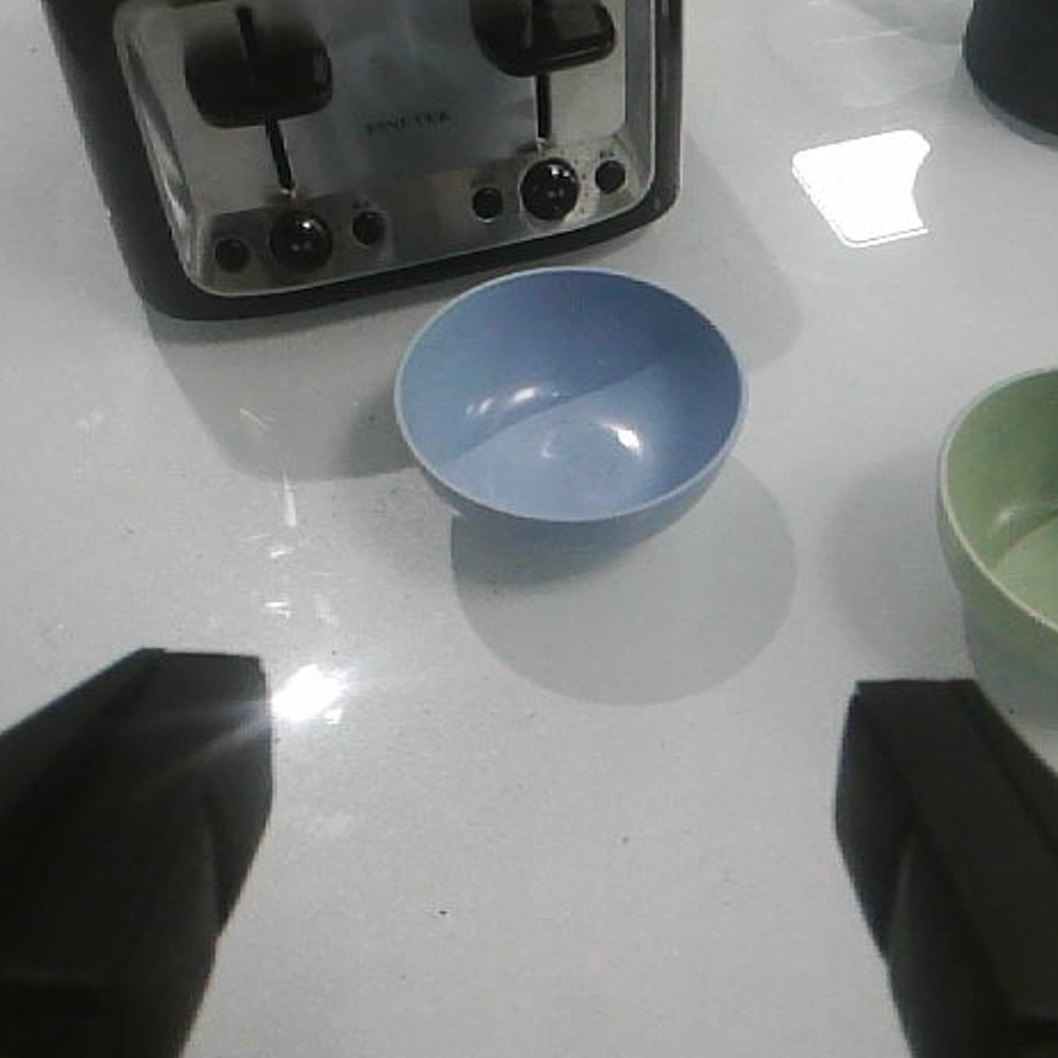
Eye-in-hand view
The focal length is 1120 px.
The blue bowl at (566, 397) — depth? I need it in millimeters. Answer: 491 mm
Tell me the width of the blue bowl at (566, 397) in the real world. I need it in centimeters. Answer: 13 cm
